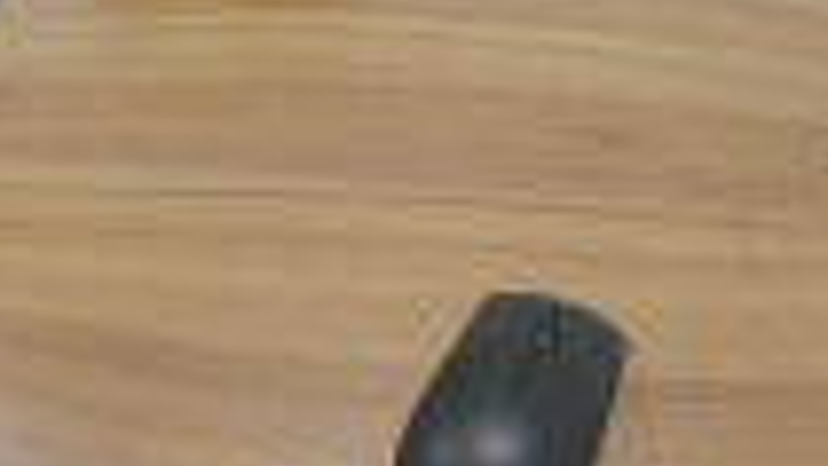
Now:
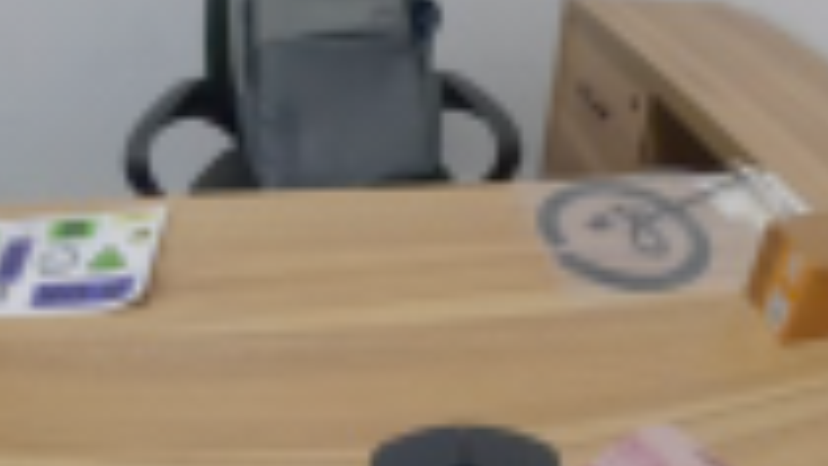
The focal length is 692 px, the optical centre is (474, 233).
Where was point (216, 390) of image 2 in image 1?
[685, 10]
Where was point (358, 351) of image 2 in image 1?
[784, 11]
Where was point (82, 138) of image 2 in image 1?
out of view
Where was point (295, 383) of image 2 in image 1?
[746, 17]
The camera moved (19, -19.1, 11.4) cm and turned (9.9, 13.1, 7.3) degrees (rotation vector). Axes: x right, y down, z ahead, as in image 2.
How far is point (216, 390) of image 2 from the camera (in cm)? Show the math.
Match in image 1: (685, 10)
Lens distortion: too large to triangulate
Depth by eye ≈ 41.2 cm
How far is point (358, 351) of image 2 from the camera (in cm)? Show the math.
Match in image 1: (784, 11)
Lens distortion: too large to triangulate
Depth by eye ≈ 45.9 cm
